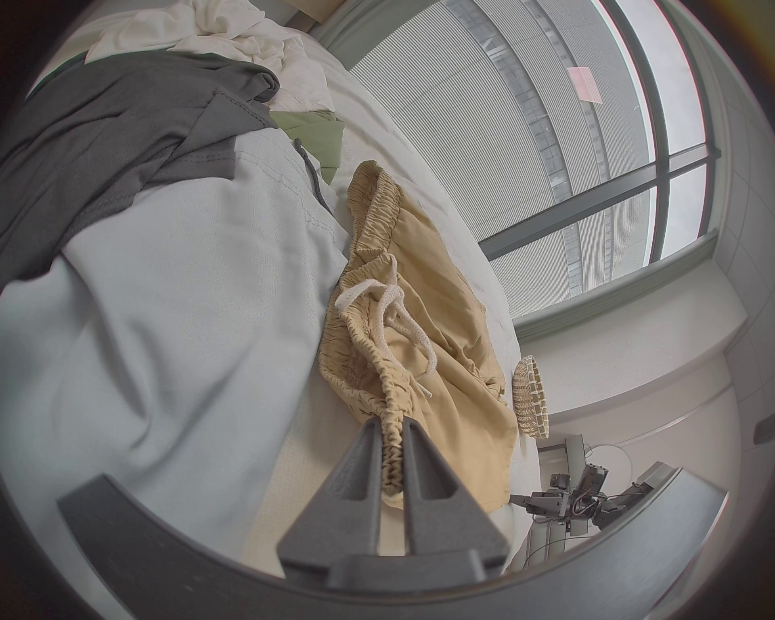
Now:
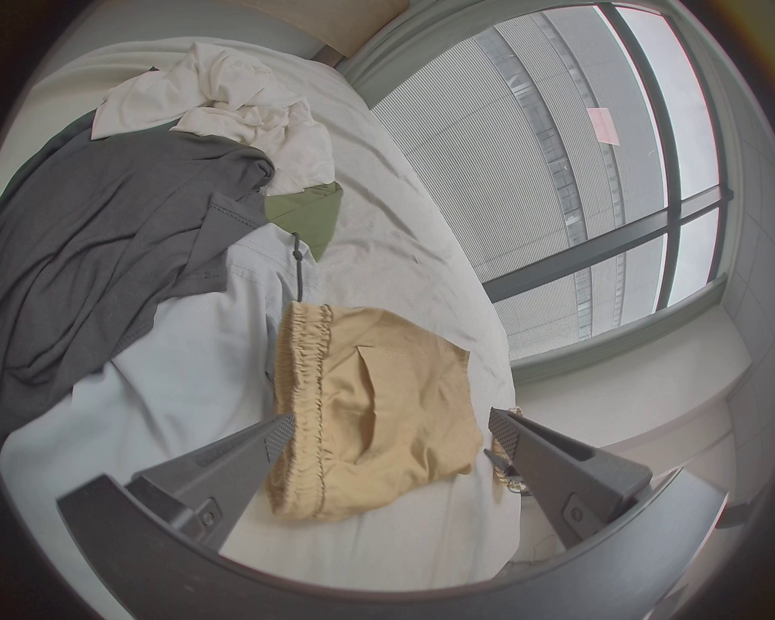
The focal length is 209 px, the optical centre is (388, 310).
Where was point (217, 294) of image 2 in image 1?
[221, 179]
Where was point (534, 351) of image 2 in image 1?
[532, 308]
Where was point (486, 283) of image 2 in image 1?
[479, 243]
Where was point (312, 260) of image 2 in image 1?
[325, 178]
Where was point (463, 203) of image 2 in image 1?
[452, 161]
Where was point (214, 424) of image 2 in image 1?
[217, 356]
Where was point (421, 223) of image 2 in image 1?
[417, 173]
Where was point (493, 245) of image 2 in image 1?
[484, 202]
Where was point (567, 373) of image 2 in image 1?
[566, 328]
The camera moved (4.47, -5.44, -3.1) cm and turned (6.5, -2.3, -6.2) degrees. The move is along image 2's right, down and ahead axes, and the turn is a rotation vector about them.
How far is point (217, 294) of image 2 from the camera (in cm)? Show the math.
Same point in image 1: (221, 179)
Lens distortion: too large to triangulate
Depth by eye ≈ 12.0 cm
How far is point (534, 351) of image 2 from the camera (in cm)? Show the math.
Same point in image 1: (532, 308)
Lens distortion: too large to triangulate
Depth by eye ≈ 168.4 cm
